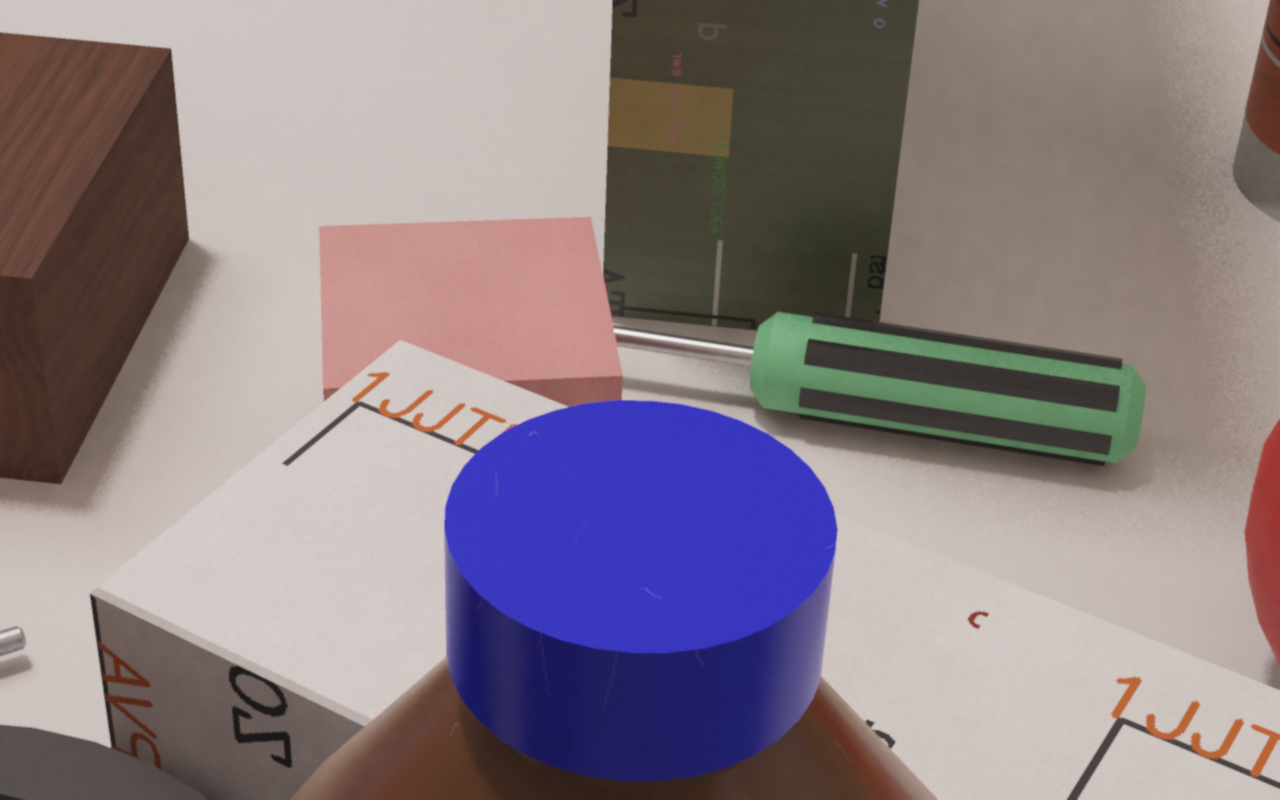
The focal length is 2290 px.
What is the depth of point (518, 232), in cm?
39.7
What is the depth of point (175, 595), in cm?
28.6
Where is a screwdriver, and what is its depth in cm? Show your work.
Pixel: (932, 384)
Edges: (869, 428), (885, 323)
Span in the image = sqrt((885 - 869)^2 + (428 - 323)^2) = 106 px
True span: about 2.0 cm
Distance = focal length * true span / span in the image = 2290 * 2.0 / 106 = 43.2 cm
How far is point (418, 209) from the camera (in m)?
0.491
